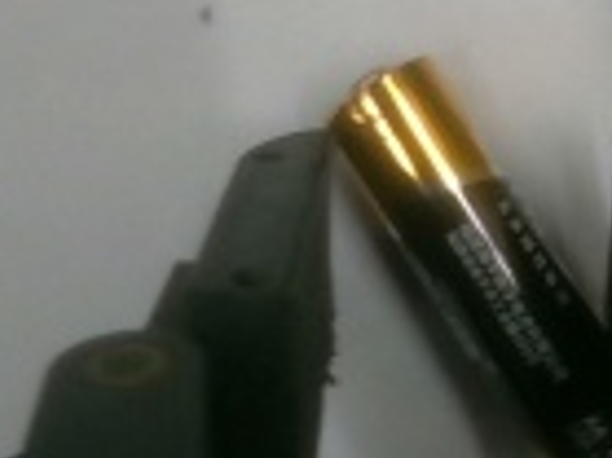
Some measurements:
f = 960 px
The image puts the battery at (490, 279) at a depth of 10.0 cm.
The image puts point (380, 345) at a depth of 11.2 cm.
The image puts point (451, 90) at a depth of 11.2 cm.
The image puts point (81, 266) at a depth of 11.2 cm.
The image puts point (526, 204) at a depth of 11.2 cm.
